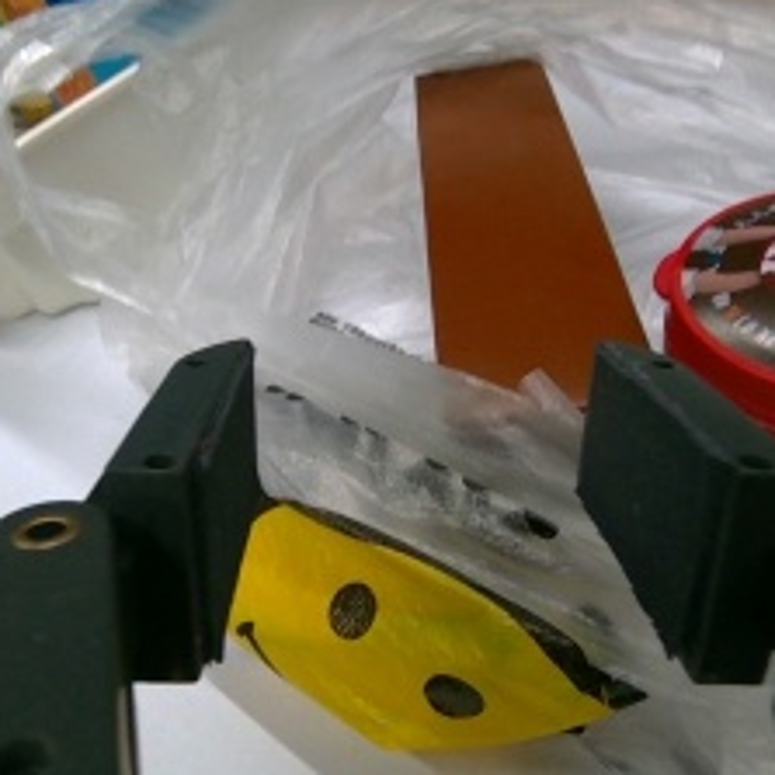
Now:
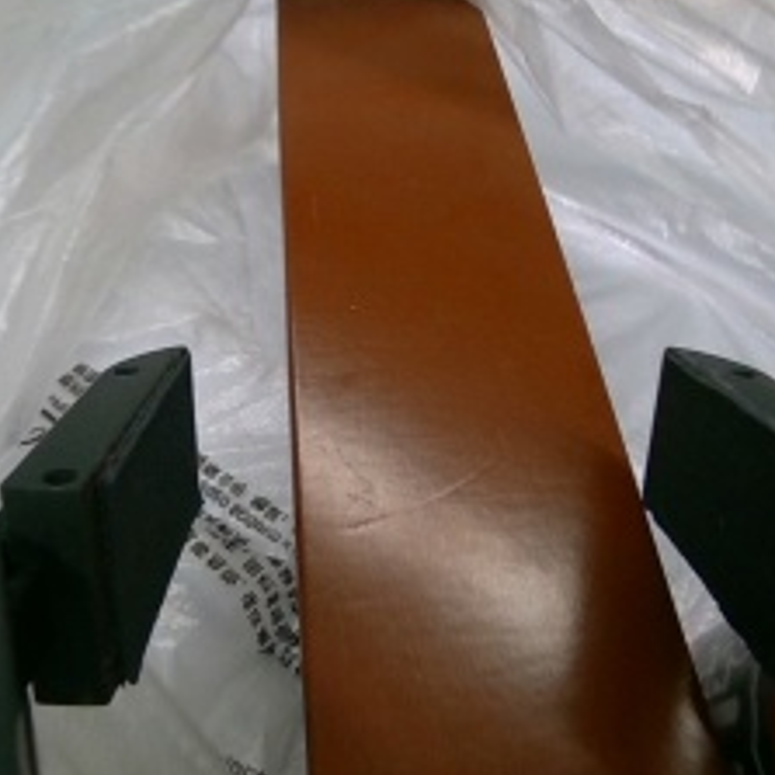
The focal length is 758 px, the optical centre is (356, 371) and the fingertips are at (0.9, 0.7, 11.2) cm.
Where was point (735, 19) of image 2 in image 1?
[698, 27]
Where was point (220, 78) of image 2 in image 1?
[386, 142]
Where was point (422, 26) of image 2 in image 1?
[503, 82]
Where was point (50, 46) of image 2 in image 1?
[291, 136]
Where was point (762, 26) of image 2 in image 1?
[717, 26]
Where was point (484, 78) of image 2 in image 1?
[543, 106]
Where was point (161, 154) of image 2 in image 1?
[352, 188]
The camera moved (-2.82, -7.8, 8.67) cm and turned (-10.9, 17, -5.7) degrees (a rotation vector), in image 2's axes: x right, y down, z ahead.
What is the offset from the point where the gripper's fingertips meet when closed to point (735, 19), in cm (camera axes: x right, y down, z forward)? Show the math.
In image 1: (698, 27)
Lens distortion: small
Without the rotation = (698, 27) rotated by (10.9, -17, 5.7) degrees = (512, -95)
Parallax in x = 512 − 735 = -223 px
Pixels from centre = 512 − 356 = 156 px
Depth = (focal length × move right − pixels from centre × move ahead) ÷ parallax = (758 × (-2.82) − 156 × 8.67) ÷ (-223) = (-2137.56 − 1352.52) ÷ (-223) = -3490.08 ÷ (-223) = 15.7 cm
Right of the camera = (x − centre x) × depth ÷ focal length = (735 − 356) × 15.7 ÷ 758 = 7.9 cm
Down from the camera = (y − centre y) × depth ÷ focal length = (19 − 371) × 15.7 ÷ 758 = -7.3 cm
Offset = (right, down, depth) − fingertips = (7.9, -7.3, 15.7) − (0.9, 0.7, 11.2) = (7.0, -8.0, 4.5) cm
Is that point where the fingertips would close? no
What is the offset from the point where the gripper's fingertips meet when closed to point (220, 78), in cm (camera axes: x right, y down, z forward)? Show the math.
In image 1: (386, 142)
Lens distortion: small
Without the rotation = (386, 142) rotated by (10.9, -17, 5.7) degrees = (183, -45)
Parallax in y = -45 − 78 = -123 px
Pixels from centre = -45 − 371 = -416 px
Depth = (focal length × move down − pixels from centre × move ahead) ÷ parallax = (758 × (-7.8) − (-416) × 8.67) ÷ (-123) = (-5912.4 − (-3606.72)) ÷ (-123) = -2305.68 ÷ (-123) = 18.7 cm
Right of the camera = (x − centre x) × depth ÷ focal length = (220 − 356) × 18.7 ÷ 758 = -3.4 cm
Down from the camera = (y − centre y) × depth ÷ focal length = (78 − 371) × 18.7 ÷ 758 = -7.2 cm
Offset = (right, down, depth) − fingertips = (-3.4, -7.2, 18.7) − (0.9, 0.7, 11.2) = (-4.3, -7.9, 7.5) cm
Is that point where the fingertips would close? no
